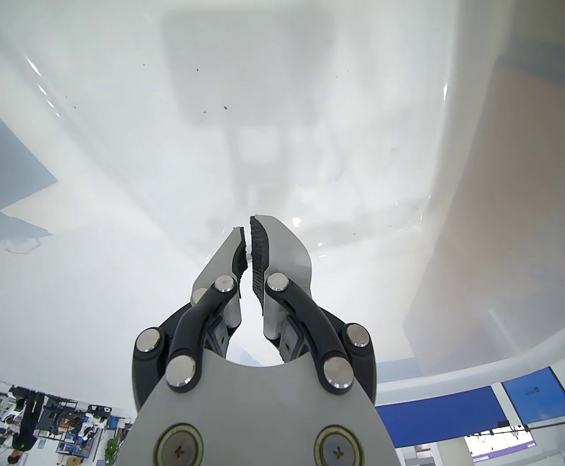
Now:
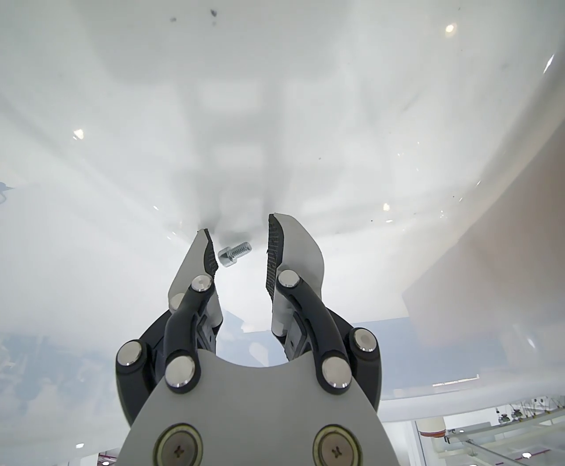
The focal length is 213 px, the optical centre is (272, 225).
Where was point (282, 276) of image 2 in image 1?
[271, 279]
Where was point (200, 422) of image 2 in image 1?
on the gripper
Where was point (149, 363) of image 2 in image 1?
on the gripper
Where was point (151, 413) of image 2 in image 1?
on the gripper
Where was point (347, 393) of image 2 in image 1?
on the gripper
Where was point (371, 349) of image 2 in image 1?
on the gripper
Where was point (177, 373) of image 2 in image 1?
on the gripper
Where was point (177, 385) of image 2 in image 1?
on the gripper
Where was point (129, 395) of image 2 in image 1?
on the gripper
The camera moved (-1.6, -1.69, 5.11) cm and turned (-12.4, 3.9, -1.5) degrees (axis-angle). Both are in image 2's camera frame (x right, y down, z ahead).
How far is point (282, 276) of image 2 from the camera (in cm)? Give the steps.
Same point in image 1: (271, 279)
Lens distortion: small
With the camera's turn undone = (271, 279) rotated by (12.4, -3.9, 1.5) degrees = (256, 232)
Shift in y = 232 - 276 = -44 px
Pixels from centre = 232 - 225 = 7 px
Depth = (focal length * move down - pixels from centre * move ahead) / shift = (213 * (-1.69) - 7 * 5.11) / (-44) = (-359.97 - 35.77) / (-44) = -395.74 / (-44) = 9.0 cm
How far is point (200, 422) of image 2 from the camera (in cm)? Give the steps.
Same point in image 1: it moves with the camera, so can't triangulate
Estimated depth ≈ 5.0 cm
